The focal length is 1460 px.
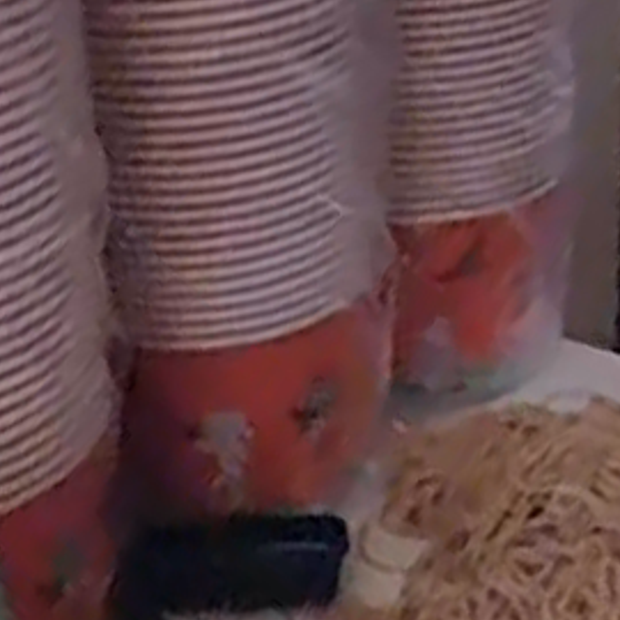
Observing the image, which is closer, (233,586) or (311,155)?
(311,155)

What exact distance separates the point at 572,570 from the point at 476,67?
0.955 feet

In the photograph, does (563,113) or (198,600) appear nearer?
(198,600)

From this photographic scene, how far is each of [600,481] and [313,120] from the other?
206 millimetres

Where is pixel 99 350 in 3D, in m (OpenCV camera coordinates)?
(-0.089, 0.017, 0.619)

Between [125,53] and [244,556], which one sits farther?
[244,556]

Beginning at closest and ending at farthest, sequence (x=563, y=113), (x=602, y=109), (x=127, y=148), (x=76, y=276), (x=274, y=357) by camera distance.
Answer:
1. (x=76, y=276)
2. (x=127, y=148)
3. (x=274, y=357)
4. (x=563, y=113)
5. (x=602, y=109)

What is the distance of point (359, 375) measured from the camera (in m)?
0.744

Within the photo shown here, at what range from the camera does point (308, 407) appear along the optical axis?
743 mm

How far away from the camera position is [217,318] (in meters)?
0.709

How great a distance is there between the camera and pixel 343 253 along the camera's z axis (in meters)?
0.703

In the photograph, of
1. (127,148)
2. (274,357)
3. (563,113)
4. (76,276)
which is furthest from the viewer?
(563,113)

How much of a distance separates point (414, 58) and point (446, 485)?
0.736 ft

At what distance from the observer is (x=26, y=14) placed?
20.18 inches

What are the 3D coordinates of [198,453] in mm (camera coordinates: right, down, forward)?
(-55, 71, 734)

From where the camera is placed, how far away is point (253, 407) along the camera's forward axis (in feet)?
2.411

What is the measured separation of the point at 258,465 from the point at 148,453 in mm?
57

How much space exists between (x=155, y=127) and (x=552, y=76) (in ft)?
0.900

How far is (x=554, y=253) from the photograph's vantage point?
2.846ft

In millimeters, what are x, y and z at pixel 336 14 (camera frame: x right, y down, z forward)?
(12, -128, 624)

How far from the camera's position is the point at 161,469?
2.400ft

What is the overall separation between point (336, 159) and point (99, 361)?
0.464 feet

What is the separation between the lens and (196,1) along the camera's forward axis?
1.995 ft
